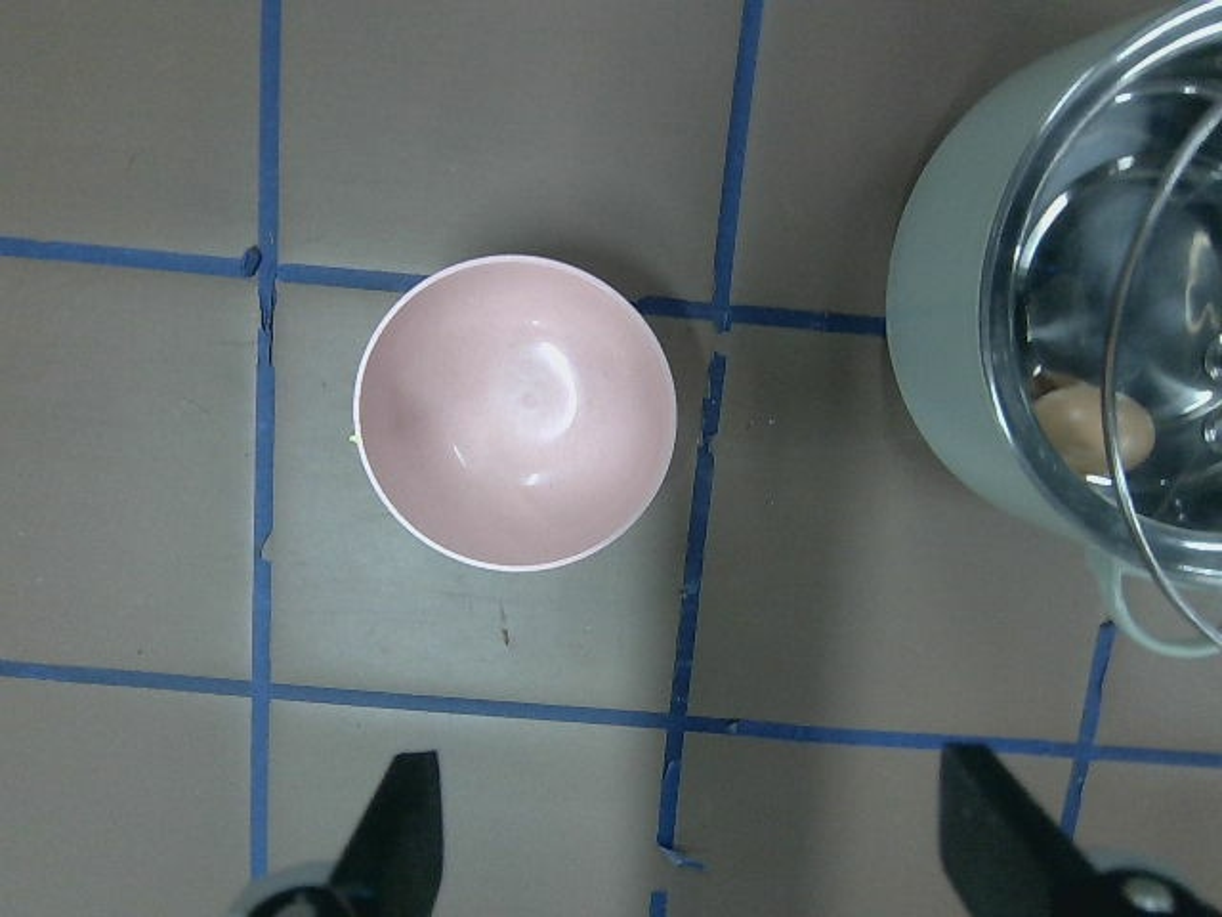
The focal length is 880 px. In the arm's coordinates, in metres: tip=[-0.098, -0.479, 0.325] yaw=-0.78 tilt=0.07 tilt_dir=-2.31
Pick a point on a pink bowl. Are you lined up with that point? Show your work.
Pink bowl: at (516, 396)
Going straight down, the gripper lands at: (640, 482)
Error right in the image ≈ -0.064 m
Error up in the image ≈ 0.035 m
Image right, in the arm's axes = (cos(yaw), sin(yaw)) = (cos(-0.78), sin(-0.78)) = (0.711, -0.703)
Image up, in the arm's axes = (-sin(yaw), cos(yaw)) = (0.703, 0.711)
Move = error right × image right + error up × image up = -0.064 × (0.711, -0.703) + 0.035 × (0.703, 0.711) = (-0.021, 0.070) m
Goal = tip + move = (-0.098, -0.479) + (-0.021, 0.070) = (-0.119, -0.409) m
Distance to move = √((-0.021)² + 0.070²) = 0.073 m
Lined up (within 0.02 m)? 0.073 ≥ 0.02, so no
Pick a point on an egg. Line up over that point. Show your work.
Egg: at (1066, 411)
Going straight down, the gripper lands at: (640, 482)
Error right in the image ≈ 0.202 m
Error up in the image ≈ 0.031 m
Image right, in the arm's axes = (cos(yaw), sin(yaw)) = (cos(-0.78), sin(-0.78)) = (0.711, -0.703)
Image up, in the arm's axes = (-sin(yaw), cos(yaw)) = (0.703, 0.711)
Move = error right × image right + error up × image up = 0.202 × (0.711, -0.703) + 0.031 × (0.703, 0.711) = (0.165, -0.120) m
Goal = tip + move = (-0.098, -0.479) + (0.165, -0.120) = (0.067, -0.599) m
Distance to move = √(0.165² + (-0.120)²) = 0.204 m
Lined up already (within 0.02 m)? 0.204 ≥ 0.02, so no
